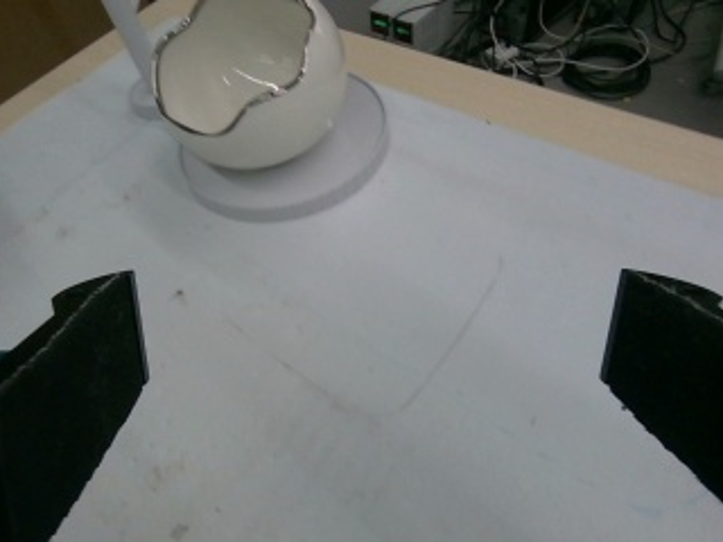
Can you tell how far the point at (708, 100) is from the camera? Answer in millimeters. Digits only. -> 1341
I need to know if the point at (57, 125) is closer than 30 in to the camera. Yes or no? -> Yes
